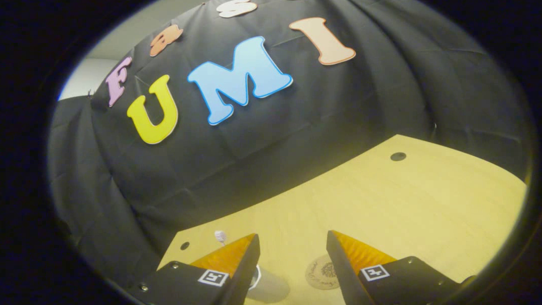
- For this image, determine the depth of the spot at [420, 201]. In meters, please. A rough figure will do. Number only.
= 0.22
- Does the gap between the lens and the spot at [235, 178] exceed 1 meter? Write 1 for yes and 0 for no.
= 0
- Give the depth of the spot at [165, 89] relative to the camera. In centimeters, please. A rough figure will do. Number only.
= 55
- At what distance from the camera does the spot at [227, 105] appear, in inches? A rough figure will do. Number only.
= 22
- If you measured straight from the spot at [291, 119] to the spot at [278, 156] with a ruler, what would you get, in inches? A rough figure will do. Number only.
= 6
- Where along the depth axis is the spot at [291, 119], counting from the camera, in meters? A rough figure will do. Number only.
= 0.57
